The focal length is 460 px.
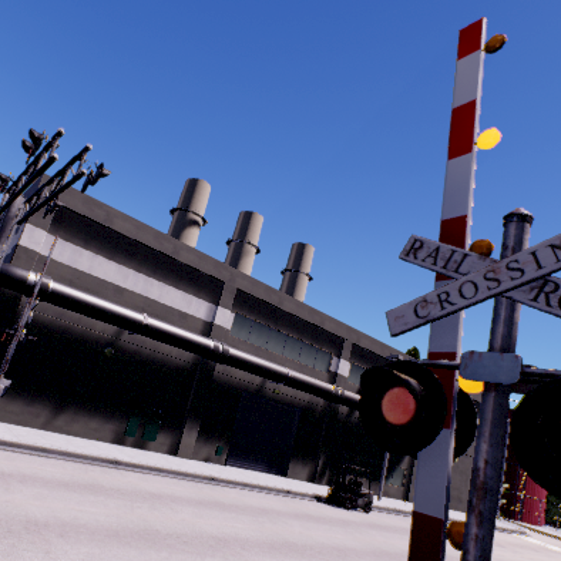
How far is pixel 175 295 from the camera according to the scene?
24.1 m

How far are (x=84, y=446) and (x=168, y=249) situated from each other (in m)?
10.6

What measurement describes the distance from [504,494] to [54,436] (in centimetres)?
5404

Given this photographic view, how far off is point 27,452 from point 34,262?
8.34 meters

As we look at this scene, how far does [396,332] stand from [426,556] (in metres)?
1.74

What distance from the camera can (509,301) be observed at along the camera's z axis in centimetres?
378

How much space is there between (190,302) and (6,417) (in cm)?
1063

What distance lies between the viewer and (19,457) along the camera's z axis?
13.8 metres

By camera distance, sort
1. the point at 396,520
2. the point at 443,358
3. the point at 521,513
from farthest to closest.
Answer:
1. the point at 521,513
2. the point at 396,520
3. the point at 443,358

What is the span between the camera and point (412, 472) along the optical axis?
123ft

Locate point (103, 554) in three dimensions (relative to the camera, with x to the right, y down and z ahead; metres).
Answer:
(-3.50, 5.42, 8.36)

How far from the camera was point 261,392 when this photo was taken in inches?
1093

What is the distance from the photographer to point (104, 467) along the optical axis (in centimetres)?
1642

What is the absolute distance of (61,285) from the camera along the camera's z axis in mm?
18740

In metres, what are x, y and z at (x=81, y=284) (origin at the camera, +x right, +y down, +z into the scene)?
(-9.54, 0.21, 20.62)

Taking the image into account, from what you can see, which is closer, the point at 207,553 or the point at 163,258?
the point at 207,553

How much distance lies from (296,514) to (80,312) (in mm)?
12705

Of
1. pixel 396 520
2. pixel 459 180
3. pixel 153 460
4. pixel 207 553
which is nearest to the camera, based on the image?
pixel 459 180

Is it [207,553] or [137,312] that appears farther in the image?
[137,312]

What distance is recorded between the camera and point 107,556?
8367mm

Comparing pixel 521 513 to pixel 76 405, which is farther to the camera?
pixel 521 513

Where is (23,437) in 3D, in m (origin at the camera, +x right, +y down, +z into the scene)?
(-9.83, 6.05, 15.96)

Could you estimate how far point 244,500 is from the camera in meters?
18.5
